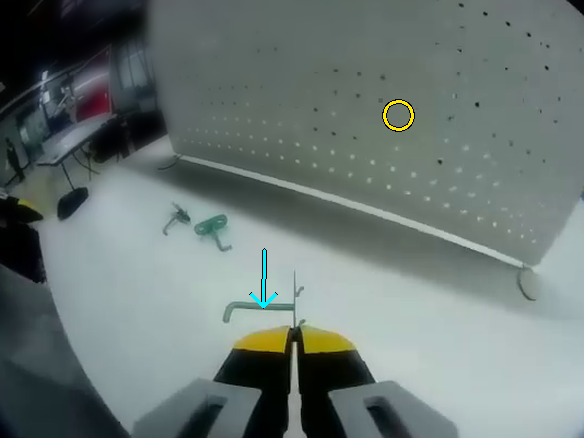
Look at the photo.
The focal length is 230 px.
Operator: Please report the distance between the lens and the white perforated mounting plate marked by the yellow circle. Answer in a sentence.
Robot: The white perforated mounting plate marked by the yellow circle has a depth from the camera of 20.8 centimeters.
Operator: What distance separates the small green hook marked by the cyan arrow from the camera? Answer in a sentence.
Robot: The scene depth at the small green hook marked by the cyan arrow is 20.6 centimeters.
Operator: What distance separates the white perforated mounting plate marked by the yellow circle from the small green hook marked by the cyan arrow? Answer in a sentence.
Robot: Measured point to point, the white perforated mounting plate marked by the yellow circle and the small green hook marked by the cyan arrow are 23.7 centimeters apart.
